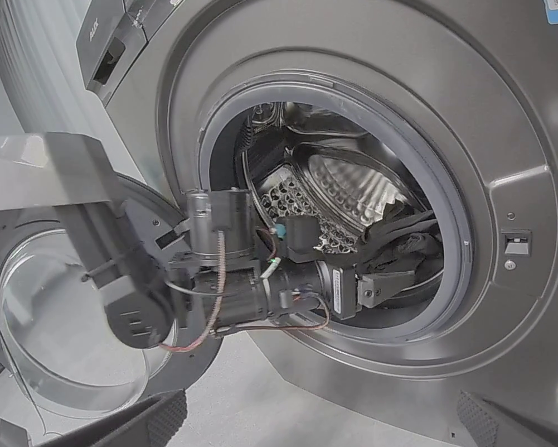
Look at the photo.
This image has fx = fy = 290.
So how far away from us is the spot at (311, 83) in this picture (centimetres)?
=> 19.9 centimetres.
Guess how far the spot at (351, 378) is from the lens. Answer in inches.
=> 16.9 inches.
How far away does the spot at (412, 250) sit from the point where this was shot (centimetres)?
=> 38.5 centimetres.
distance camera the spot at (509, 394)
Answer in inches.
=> 9.0 inches.
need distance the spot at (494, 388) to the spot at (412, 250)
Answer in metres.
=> 0.213 metres.
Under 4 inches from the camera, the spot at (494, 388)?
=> No.
